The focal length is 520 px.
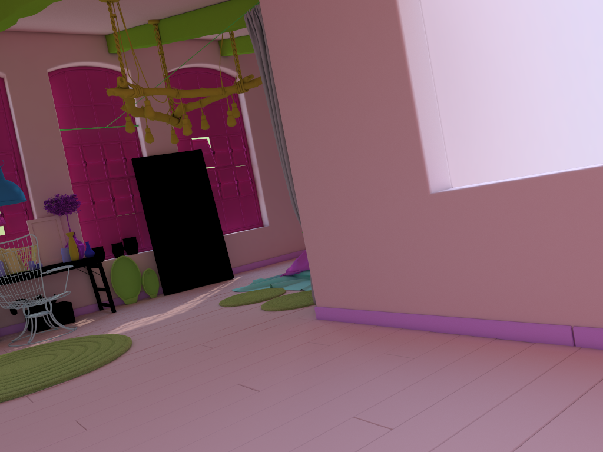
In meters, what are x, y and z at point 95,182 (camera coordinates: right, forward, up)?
(-3.18, 8.07, 0.77)

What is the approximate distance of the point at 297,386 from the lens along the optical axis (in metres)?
2.98

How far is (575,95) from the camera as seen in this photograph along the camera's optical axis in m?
4.81

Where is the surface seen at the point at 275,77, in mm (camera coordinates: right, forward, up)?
(-221, 4403, 1305)

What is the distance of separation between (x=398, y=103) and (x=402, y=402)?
6.25 ft

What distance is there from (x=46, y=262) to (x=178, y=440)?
561cm

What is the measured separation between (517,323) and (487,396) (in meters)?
0.80

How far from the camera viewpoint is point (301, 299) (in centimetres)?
546

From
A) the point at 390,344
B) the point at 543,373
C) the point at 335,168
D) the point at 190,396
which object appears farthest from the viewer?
the point at 335,168

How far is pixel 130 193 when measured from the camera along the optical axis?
8.37m

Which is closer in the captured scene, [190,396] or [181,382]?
[190,396]

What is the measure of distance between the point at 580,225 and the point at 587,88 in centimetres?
297

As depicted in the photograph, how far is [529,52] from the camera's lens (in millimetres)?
4368

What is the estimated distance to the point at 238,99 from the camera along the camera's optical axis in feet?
31.8

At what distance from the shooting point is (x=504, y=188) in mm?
2948

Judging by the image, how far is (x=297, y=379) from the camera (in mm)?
3078

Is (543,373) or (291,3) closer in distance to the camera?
(543,373)

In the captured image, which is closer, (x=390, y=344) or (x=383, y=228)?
(x=390, y=344)

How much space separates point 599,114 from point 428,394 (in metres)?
3.93

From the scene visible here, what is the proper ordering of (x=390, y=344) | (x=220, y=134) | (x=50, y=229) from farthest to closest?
1. (x=220, y=134)
2. (x=50, y=229)
3. (x=390, y=344)

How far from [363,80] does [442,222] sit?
114 cm

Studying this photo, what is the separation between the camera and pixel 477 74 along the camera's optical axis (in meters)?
3.90

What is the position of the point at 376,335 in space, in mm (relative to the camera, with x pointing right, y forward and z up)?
(530, 3688, -733)
